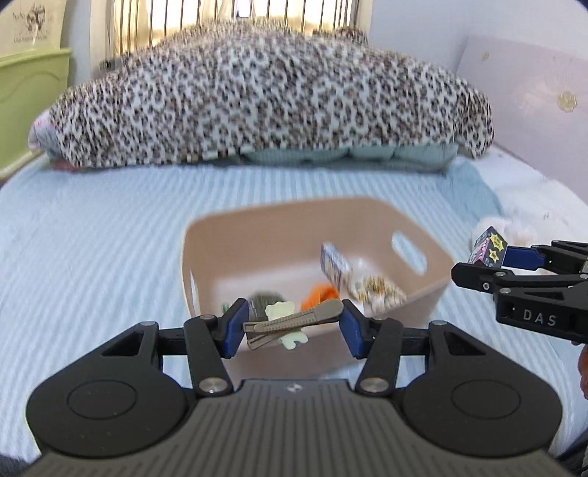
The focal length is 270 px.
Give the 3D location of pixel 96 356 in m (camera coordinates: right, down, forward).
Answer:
(-0.059, 0.035, 0.060)

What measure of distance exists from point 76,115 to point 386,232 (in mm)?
858

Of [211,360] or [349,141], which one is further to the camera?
[349,141]

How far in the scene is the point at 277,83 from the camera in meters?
0.582

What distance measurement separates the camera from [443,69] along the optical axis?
2.038 ft

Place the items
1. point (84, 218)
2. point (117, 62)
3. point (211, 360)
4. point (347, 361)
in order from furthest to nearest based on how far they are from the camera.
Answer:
1. point (117, 62)
2. point (84, 218)
3. point (347, 361)
4. point (211, 360)

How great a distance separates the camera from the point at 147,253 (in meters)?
0.402

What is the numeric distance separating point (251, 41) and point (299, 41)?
13.5 cm

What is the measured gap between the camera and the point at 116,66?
968 mm

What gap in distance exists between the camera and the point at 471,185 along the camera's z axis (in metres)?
0.671

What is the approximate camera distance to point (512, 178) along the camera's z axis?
0.660 meters

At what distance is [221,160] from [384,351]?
709 millimetres

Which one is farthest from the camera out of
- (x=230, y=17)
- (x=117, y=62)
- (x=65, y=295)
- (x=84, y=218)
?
(x=230, y=17)

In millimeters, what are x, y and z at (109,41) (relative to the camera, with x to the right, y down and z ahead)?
(-1040, -1111, 952)

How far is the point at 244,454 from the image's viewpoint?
3.9 cm

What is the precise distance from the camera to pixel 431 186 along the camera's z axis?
2.277 ft

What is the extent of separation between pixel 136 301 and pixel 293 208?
254 millimetres

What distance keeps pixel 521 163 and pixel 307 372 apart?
1.038 meters

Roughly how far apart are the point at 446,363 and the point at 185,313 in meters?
0.326

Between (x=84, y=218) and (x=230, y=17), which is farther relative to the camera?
(x=230, y=17)

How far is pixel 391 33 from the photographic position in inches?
39.14

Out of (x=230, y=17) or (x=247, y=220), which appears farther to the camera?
(x=230, y=17)

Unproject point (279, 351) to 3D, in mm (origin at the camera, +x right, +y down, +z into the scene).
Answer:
(-12, 86, 199)
